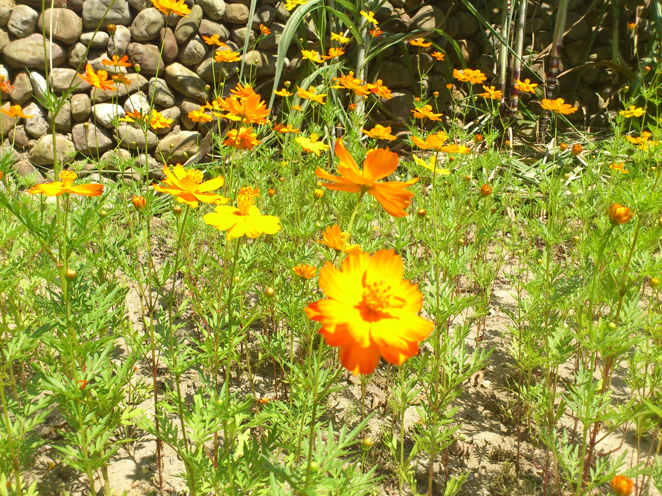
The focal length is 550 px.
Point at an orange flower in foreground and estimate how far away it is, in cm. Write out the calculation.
Pixel: (370, 311)
Opposite edges: (346, 258), (395, 363)
Size in the image = sqrt((395 - 346)^2 + (363 - 258)^2) = 116 px
Actual size ≈ 6.0 cm
Distance = focal length * actual size / size in the image = 550 * 6.0 / 116 = 28.4 cm
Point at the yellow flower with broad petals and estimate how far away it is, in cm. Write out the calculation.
Pixel: (243, 217)
Opposite edges: (202, 215), (279, 219)
Size in the image = sqrt((279 - 202)^2 + (219 - 215)^2) = 77 px
Actual size ≈ 5.1 cm
Distance = focal length * actual size / size in the image = 550 * 5.1 / 77 = 36.4 cm
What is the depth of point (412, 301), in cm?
29.6
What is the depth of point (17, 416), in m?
0.403
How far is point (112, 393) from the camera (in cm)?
40.2
